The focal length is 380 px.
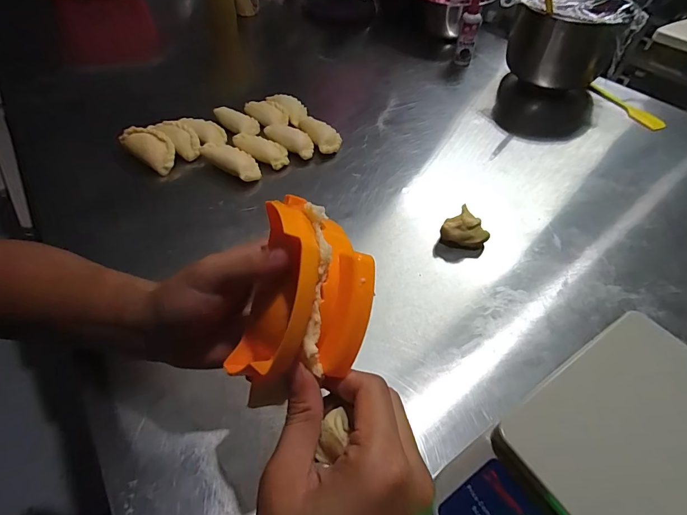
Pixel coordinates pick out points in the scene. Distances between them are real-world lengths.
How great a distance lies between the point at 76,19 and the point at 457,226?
120.5 cm

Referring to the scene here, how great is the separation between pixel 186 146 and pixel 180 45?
30.06 inches

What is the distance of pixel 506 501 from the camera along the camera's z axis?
243 millimetres

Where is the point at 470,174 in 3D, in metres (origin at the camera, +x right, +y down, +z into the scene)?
(0.182, -0.119, 0.538)

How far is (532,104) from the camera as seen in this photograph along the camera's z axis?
2.514 ft

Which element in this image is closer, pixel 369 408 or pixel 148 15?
pixel 369 408

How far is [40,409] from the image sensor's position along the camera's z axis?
3.653 feet

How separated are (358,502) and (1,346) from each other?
56.34 inches

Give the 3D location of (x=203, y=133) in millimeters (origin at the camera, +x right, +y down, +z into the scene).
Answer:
(-203, -181, 545)

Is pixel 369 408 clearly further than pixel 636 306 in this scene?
No

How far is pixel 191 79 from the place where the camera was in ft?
3.743

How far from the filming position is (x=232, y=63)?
109.0cm

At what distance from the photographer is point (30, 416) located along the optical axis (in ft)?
3.602

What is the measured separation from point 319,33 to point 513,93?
22.02 inches

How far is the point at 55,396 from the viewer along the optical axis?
113.9 centimetres

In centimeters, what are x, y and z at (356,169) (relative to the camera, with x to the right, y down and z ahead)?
(1.9, -12.5, 53.3)

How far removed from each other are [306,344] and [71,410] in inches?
50.32

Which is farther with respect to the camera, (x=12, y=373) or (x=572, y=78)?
(x=12, y=373)

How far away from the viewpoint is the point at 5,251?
308 mm

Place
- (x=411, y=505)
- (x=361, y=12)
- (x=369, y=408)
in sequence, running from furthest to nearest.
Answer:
(x=361, y=12) → (x=369, y=408) → (x=411, y=505)

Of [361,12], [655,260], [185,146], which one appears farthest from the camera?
[361,12]

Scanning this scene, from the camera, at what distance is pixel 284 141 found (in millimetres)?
535

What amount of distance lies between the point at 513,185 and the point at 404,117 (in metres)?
0.221
